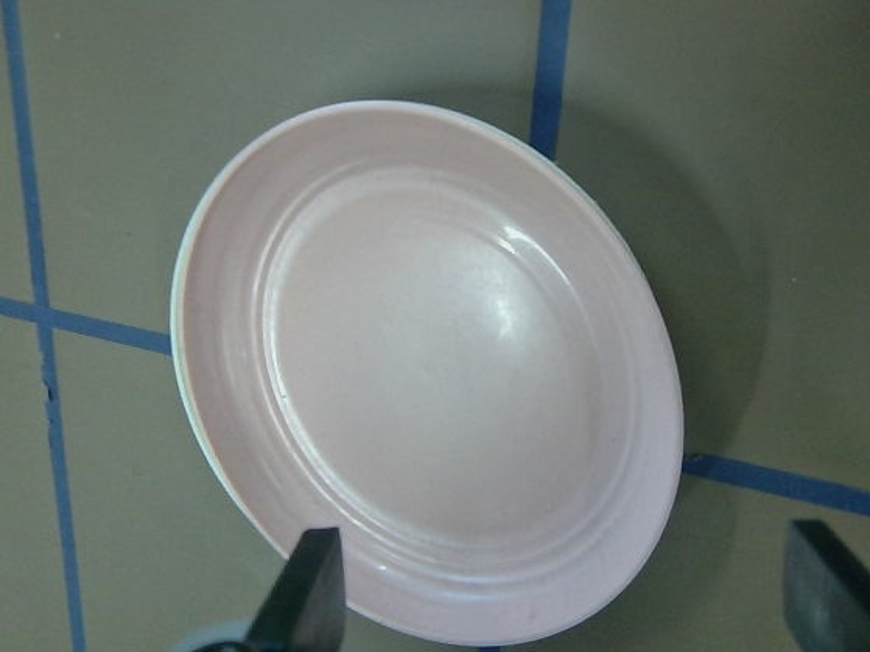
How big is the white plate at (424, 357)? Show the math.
True span ≈ 20.0 cm
Opposite edges: (226, 166), (634, 574)
Span in the image = √((634 − 226)² + (574 − 166)²) = 577 px
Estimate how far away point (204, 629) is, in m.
0.371
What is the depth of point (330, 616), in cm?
13.5
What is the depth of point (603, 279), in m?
0.239
